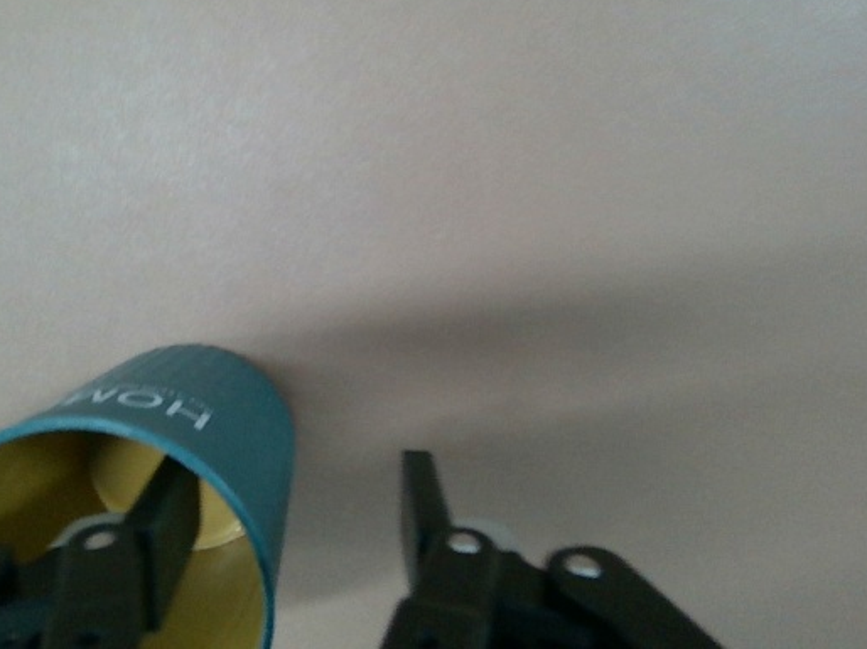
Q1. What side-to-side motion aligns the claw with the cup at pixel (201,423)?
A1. 2.4 centimetres left or so.

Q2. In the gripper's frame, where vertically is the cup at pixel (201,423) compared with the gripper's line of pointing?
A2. Jog 1.9 centimetres up.

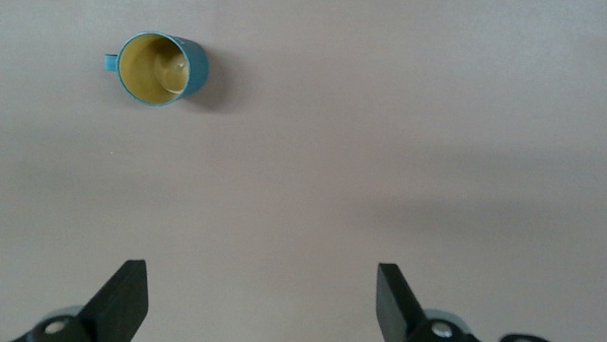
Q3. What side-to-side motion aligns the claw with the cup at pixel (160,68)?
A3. 16.0 centimetres left or so.

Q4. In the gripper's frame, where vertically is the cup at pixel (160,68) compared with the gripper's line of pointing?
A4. Jog 9.7 centimetres up.

